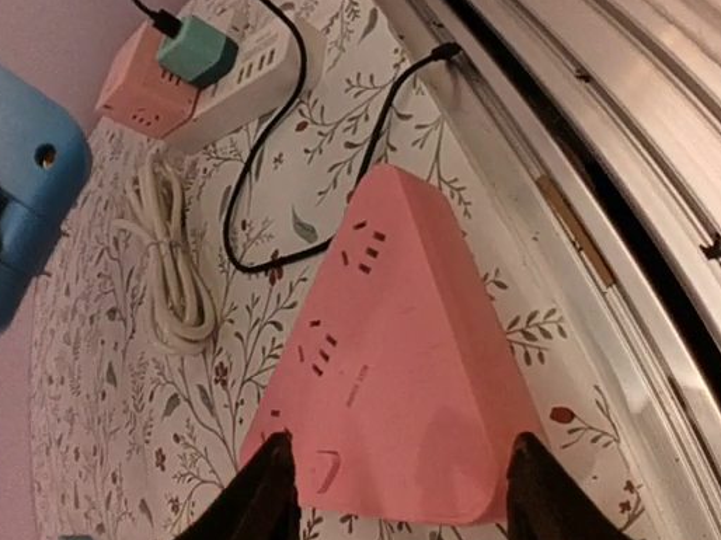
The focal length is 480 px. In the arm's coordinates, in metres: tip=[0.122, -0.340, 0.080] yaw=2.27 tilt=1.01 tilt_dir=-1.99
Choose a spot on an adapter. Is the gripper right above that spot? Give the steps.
Adapter: at (260, 82)
Where the gripper would land: (460, 451)
Offset right in the image ≈ -0.139 m
Offset up in the image ≈ 0.201 m
Image right, in the arm's axes = (cos(yaw), sin(yaw)) = (cos(2.27), sin(2.27)) = (-0.644, 0.765)
Image up, in the arm's axes = (-sin(yaw), cos(yaw)) = (-0.765, -0.644)
Move = offset right × image right + offset up × image up = -0.139 × (-0.644, 0.765) + 0.201 × (-0.765, -0.644) = (-0.064, -0.236) m
Target = tip + move = (0.122, -0.340) + (-0.064, -0.236) = (0.058, -0.576) m
Length of the move = √((-0.064)² + (-0.236)²) = 0.245 m
Lined up (within 0.02 m)? 0.245 ≥ 0.02, so no
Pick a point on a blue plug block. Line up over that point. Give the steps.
Blue plug block: at (201, 54)
Where the gripper would land: (460, 451)
Offset right in the image ≈ -0.174 m
Offset up in the image ≈ 0.225 m
Image right, in the arm's axes = (cos(yaw), sin(yaw)) = (cos(2.27), sin(2.27)) = (-0.644, 0.765)
Image up, in the arm's axes = (-sin(yaw), cos(yaw)) = (-0.765, -0.644)
Move = offset right × image right + offset up × image up = -0.174 × (-0.644, 0.765) + 0.225 × (-0.765, -0.644) = (-0.060, -0.278) m
Target = tip + move = (0.122, -0.340) + (-0.060, -0.278) = (0.062, -0.618) m
Length of the move = √((-0.060)² + (-0.278)²) = 0.284 m
Lined up to begin with (within 0.02 m)? 0.284 ≥ 0.02, so no
